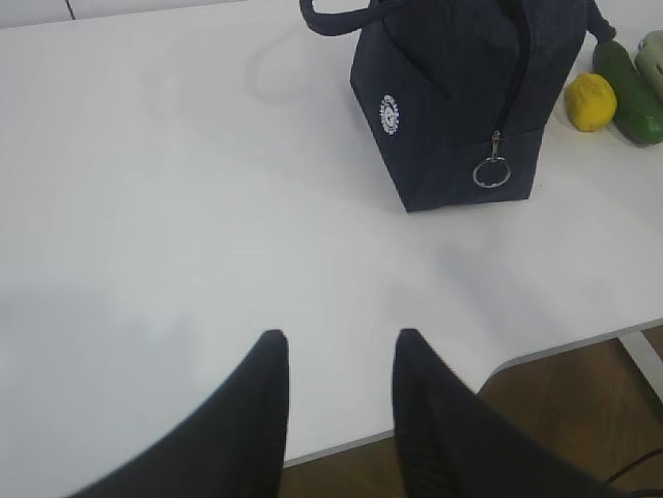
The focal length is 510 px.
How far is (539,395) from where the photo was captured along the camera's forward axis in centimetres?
103.0

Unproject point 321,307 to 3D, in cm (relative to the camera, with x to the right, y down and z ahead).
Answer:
(-0.7, 5.4, 36.7)

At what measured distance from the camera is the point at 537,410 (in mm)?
1014

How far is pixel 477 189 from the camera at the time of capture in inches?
15.86

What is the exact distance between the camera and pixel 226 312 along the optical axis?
0.362 meters

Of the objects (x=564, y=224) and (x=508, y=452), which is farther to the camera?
(x=564, y=224)

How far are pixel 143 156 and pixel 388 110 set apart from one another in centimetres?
21.6

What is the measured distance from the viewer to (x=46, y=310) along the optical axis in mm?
357

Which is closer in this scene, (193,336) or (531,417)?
(193,336)

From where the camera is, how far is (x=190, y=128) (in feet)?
1.544

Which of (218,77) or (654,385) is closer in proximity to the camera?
(218,77)

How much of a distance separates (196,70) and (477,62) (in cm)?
30.5

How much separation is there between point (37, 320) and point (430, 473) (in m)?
0.348

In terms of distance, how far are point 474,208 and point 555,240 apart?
6.8 centimetres

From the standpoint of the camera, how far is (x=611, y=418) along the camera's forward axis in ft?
3.318

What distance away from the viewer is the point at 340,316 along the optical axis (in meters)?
0.364

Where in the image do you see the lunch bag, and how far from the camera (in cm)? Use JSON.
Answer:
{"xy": [447, 93], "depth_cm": 34.8}

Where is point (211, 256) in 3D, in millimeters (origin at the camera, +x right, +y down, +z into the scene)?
(-91, 19, 389)
